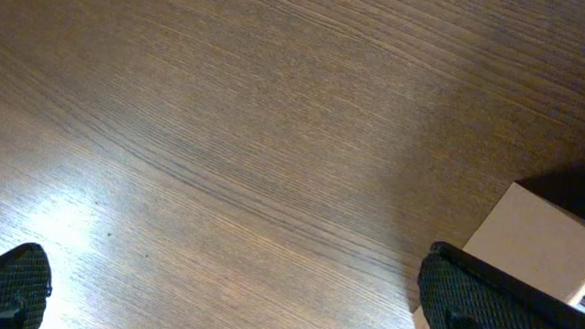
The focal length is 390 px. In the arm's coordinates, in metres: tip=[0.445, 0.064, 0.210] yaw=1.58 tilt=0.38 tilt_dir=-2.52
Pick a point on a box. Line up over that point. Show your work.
Box: at (533, 240)
Going straight down, the gripper lands at: (302, 128)
Offset right in the picture ≈ 0.145 m
Offset up in the picture ≈ -0.053 m
Picture right, in the arm's axes = (cos(yaw), sin(yaw)) = (cos(1.58), sin(1.58)) = (-0.009, 1.000)
Picture up, in the arm's axes = (-sin(yaw), cos(yaw)) = (-1.000, -0.009)
Move = offset right * picture right + offset up * picture up = 0.145 * (-0.009, 1.000) + (-0.053) * (-1.000, -0.009) = (0.052, 0.145) m
Target = tip + move = (0.445, 0.064) + (0.052, 0.145) = (0.497, 0.209) m
Distance to move = sqrt(0.052^2 + 0.145^2) = 0.154 m
Lined up already (within 0.02 m)? 0.154 >= 0.02, so no
